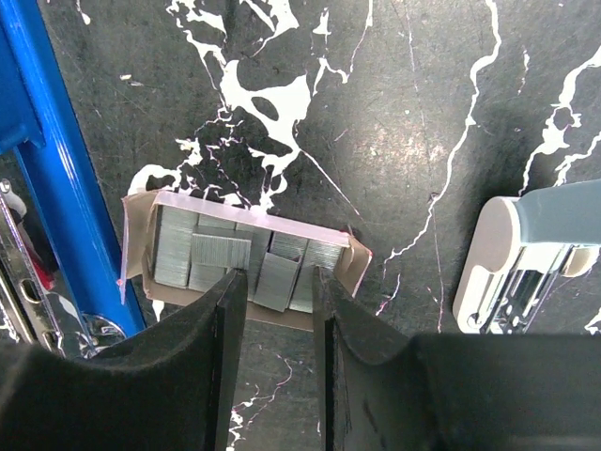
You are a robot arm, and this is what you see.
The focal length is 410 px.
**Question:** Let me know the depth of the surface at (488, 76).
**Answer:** 0.123 meters

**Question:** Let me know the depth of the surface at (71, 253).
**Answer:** 0.140 meters

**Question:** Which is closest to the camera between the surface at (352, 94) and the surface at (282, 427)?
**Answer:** the surface at (352, 94)

